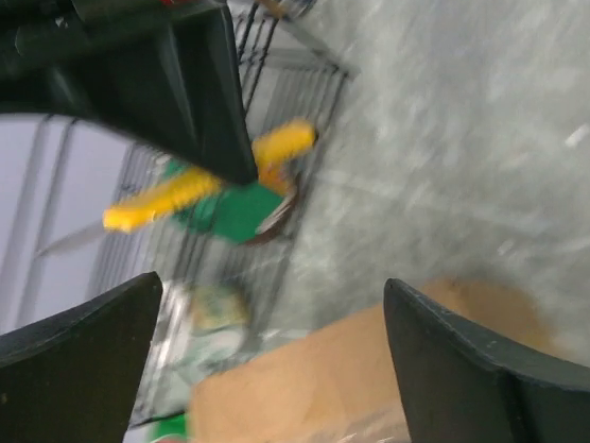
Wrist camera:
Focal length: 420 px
line length the surface at (309,113) to the surface at (170,226) (centimeters): 30.4
Euclidean the surface at (391,36)–the surface at (575,106) (centimeters): 20.6
distance camera to the surface at (241,440) (centimeters): 29.3
the surface at (290,191) distance from the surface at (241,440) (centimeters): 27.8
closer to viewer the surface at (575,106) vs the surface at (170,226): surface at (575,106)
farther one between the surface at (133,433) and the surface at (290,191): surface at (133,433)
depth to the surface at (391,36) (centimeters): 47.2
the surface at (309,113) camera distance (centimeters): 52.2
